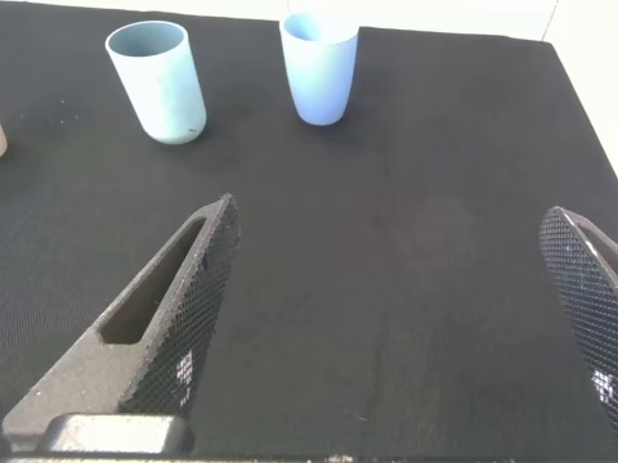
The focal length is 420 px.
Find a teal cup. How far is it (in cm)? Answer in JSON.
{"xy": [157, 80], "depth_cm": 37.8}
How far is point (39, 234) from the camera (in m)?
0.361
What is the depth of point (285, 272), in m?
0.351
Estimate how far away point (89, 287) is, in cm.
33.1
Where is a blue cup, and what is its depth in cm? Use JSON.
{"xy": [319, 68], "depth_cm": 41.3}
